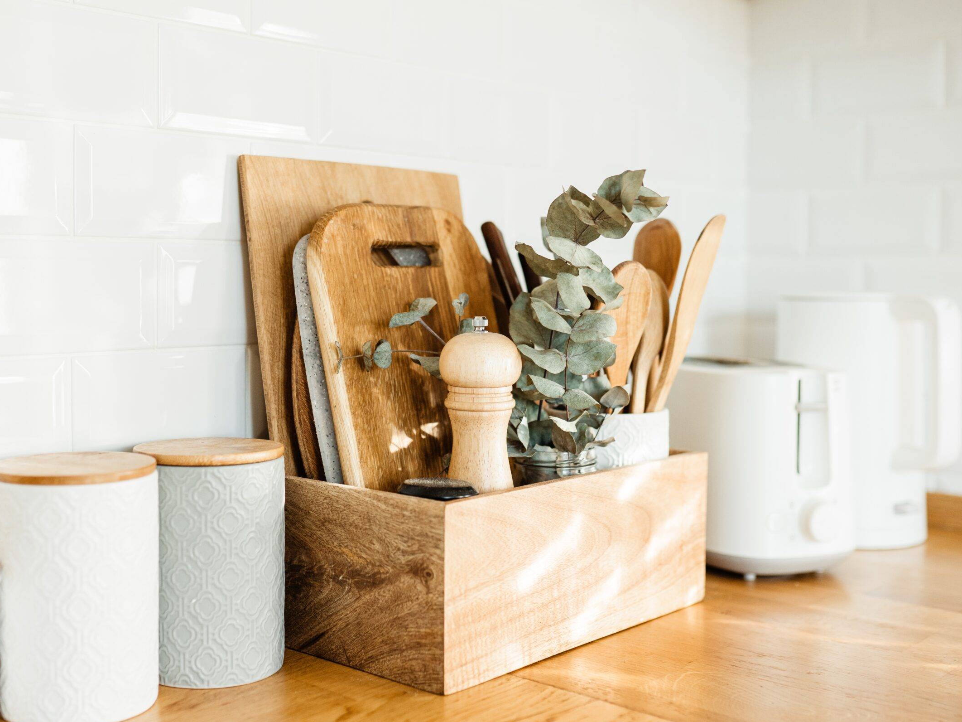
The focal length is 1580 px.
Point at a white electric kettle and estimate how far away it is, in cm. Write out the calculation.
Pixel: (887, 395)
Endpoints: (861, 293), (919, 542)
Size in pixels = √((919 − 861)² + (542 − 293)²) = 256 px
Actual size ≈ 23.8 cm
Depth = focal length × actual size ÷ size in pixels = 1580 × 23.8 ÷ 256 = 146.9 cm
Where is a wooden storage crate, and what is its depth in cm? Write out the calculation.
Pixel: (490, 571)
Endpoints: (285, 602), (702, 540)
Size in pixels = √((702 − 285)² + (602 − 540)²) = 422 px
Actual size ≈ 30.1 cm
Depth = focal length × actual size ÷ size in pixels = 1580 × 30.1 ÷ 422 = 112.7 cm
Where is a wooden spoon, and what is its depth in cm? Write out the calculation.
Pixel: (686, 310)
Endpoints: (653, 409), (718, 215)
Size in pixels = √((718 − 653)² + (409 − 215)²) = 205 px
Actual size ≈ 16.6 cm
Depth = focal length × actual size ÷ size in pixels = 1580 × 16.6 ÷ 205 = 127.9 cm
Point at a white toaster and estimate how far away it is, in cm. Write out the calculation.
Pixel: (769, 462)
Endpoints: (730, 360), (806, 571)
Size in pixels = √((806 − 730)² + (571 − 360)²) = 224 px
Actual size ≈ 19.3 cm
Depth = focal length × actual size ÷ size in pixels = 1580 × 19.3 ÷ 224 = 136.1 cm
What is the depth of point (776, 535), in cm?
135.6
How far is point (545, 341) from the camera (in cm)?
118.2
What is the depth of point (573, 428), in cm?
120.5
